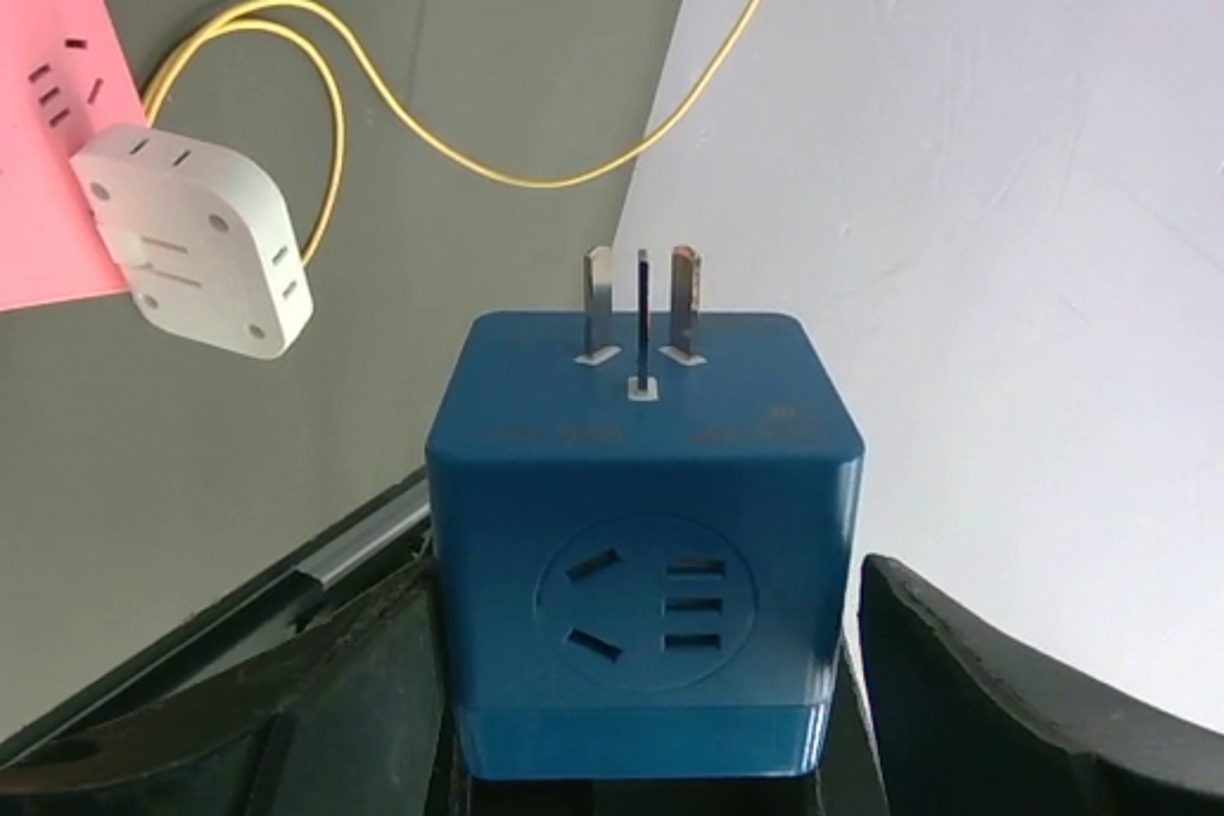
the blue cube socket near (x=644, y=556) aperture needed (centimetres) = 5.6
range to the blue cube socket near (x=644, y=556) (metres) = 0.125
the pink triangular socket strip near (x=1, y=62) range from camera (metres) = 0.219
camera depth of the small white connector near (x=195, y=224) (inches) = 9.7
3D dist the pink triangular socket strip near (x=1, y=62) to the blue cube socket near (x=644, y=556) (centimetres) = 20.9
